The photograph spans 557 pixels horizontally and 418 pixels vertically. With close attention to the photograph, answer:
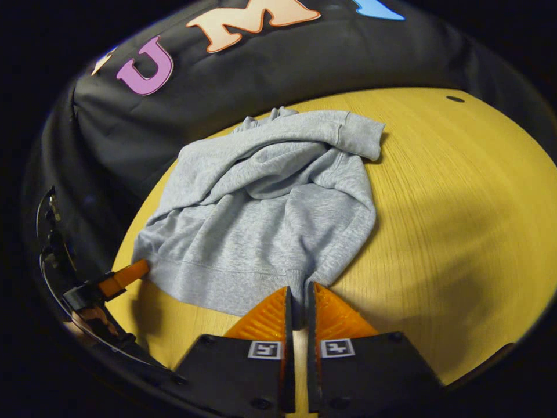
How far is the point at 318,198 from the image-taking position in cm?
18.9

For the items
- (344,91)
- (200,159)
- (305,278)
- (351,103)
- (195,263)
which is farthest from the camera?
(344,91)

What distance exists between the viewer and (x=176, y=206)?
0.991 feet

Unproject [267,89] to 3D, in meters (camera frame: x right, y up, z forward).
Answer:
(-0.050, 0.428, 0.473)

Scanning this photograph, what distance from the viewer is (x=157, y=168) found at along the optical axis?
2.390 ft

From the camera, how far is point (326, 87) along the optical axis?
1.424 feet

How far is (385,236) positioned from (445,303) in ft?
0.293

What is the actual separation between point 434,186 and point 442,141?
0.376ft

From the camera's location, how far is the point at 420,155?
0.591 feet

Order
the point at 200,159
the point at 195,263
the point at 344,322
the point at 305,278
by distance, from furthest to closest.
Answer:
the point at 200,159, the point at 195,263, the point at 305,278, the point at 344,322

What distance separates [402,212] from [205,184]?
261mm

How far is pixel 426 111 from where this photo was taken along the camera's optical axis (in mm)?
234

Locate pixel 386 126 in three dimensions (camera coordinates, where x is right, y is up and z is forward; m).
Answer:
(0.177, 0.161, 0.248)

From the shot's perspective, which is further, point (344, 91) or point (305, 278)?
point (344, 91)

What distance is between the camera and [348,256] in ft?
0.459

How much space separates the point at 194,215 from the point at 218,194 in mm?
67

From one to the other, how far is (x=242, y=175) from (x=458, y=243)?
23.4 cm

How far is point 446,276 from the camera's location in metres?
0.092

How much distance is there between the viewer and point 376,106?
31.4cm

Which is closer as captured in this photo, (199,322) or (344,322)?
(344,322)

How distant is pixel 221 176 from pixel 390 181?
21.2 centimetres

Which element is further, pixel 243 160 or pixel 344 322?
pixel 243 160

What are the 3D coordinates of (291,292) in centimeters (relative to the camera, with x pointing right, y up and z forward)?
(0.9, -7.3, 13.0)
